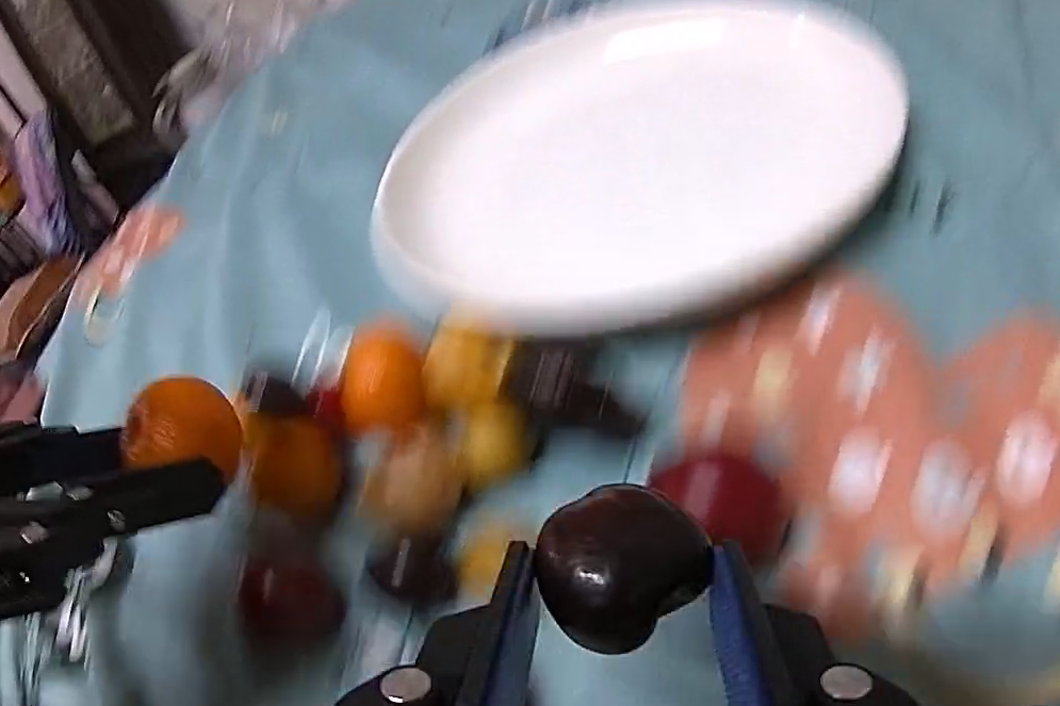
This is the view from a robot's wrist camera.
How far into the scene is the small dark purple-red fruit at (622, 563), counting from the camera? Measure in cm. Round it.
about 12cm
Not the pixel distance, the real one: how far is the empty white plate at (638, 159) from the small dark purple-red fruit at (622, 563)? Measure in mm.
about 241mm
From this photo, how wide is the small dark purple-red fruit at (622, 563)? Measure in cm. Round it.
about 3cm
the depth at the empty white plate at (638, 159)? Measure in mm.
about 309mm
